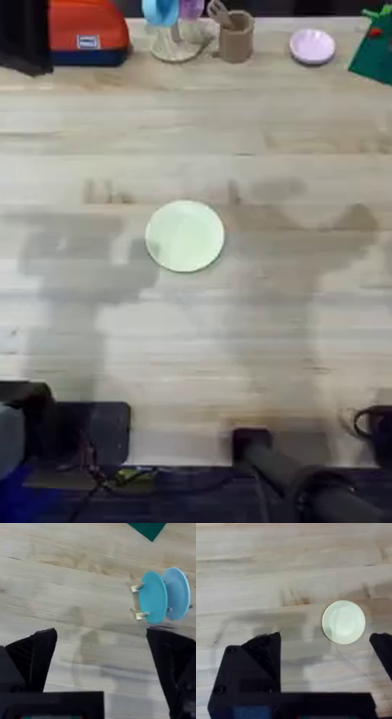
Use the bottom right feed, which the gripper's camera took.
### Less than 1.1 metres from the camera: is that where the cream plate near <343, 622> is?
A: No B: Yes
B

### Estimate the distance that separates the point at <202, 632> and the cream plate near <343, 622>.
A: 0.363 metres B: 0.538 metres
A

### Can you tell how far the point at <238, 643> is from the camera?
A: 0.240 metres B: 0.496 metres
B

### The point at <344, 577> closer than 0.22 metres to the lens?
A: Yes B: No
B

